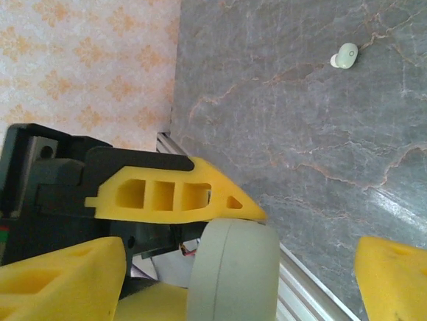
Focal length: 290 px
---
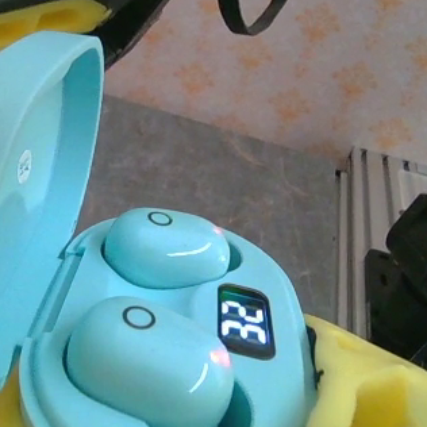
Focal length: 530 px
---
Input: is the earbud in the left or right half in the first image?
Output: right
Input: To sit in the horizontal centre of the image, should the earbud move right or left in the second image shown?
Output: right
